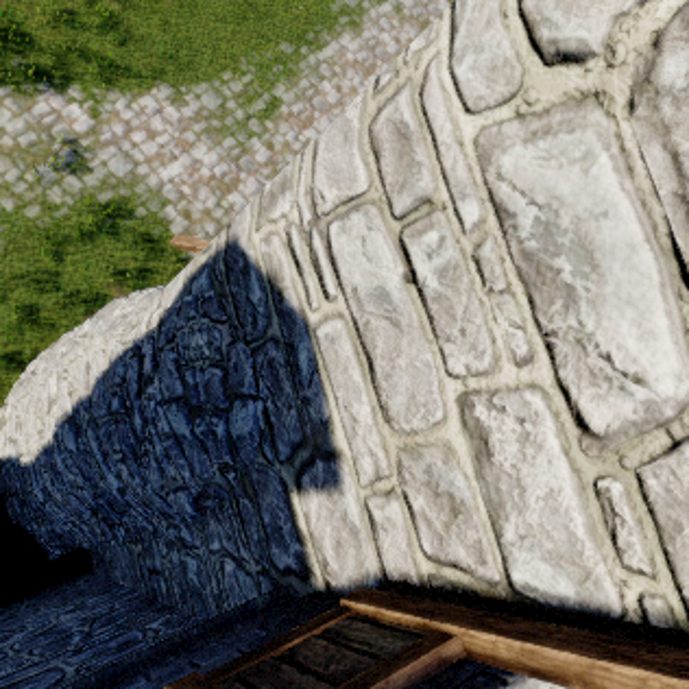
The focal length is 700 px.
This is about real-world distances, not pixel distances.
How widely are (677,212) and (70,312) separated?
12.6m

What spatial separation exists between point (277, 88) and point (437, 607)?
15.0 metres

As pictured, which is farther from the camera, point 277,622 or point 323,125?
point 323,125

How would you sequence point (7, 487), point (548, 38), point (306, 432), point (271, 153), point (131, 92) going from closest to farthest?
1. point (548, 38)
2. point (306, 432)
3. point (7, 487)
4. point (131, 92)
5. point (271, 153)

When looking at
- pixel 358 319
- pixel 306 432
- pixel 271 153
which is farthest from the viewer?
pixel 271 153

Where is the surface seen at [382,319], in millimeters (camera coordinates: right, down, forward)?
(186, -144, 3454)

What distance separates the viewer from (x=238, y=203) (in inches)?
595

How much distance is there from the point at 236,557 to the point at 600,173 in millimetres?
4766

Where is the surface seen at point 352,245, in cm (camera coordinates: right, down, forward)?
(4, -53, 353)

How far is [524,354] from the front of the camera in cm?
271

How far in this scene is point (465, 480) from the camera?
320cm

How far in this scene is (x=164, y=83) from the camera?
14.8 meters

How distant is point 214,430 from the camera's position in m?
5.45

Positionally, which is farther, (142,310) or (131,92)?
(131,92)

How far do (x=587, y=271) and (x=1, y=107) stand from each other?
45.0 ft

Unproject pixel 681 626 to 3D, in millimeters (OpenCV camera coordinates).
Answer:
(1109, 911, 2425)

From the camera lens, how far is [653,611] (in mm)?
2507

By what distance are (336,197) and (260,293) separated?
1203mm

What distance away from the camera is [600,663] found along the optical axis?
2.30 metres

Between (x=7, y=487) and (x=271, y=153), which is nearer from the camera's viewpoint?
(x=7, y=487)

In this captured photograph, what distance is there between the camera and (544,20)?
2250 mm

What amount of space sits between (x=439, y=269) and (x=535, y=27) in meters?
1.07

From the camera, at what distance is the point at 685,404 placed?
219 cm
